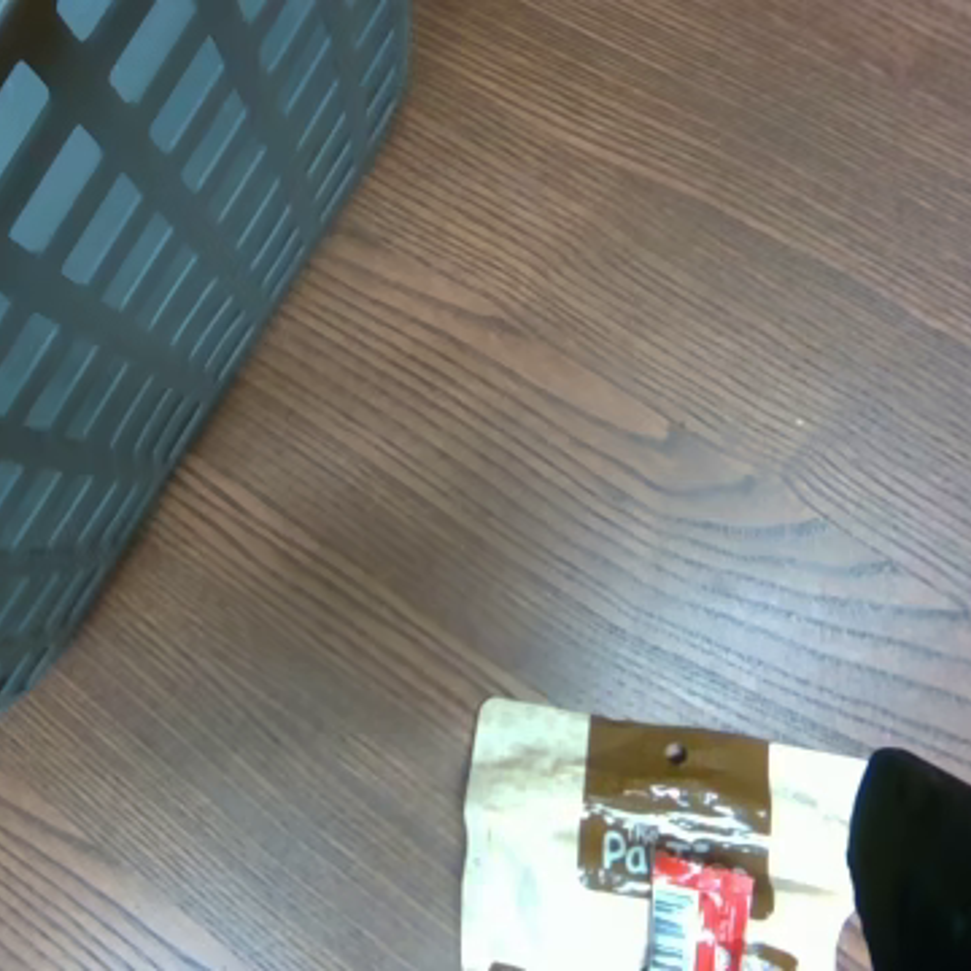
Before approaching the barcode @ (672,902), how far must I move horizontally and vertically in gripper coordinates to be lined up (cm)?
11 cm to the right, then 20 cm down
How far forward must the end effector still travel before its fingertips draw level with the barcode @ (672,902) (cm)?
15 cm
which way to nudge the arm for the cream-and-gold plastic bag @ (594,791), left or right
Right
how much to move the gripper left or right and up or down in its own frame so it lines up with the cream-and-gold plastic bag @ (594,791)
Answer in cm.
8 cm to the right, then 18 cm down
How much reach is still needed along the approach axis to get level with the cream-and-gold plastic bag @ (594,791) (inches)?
7 in
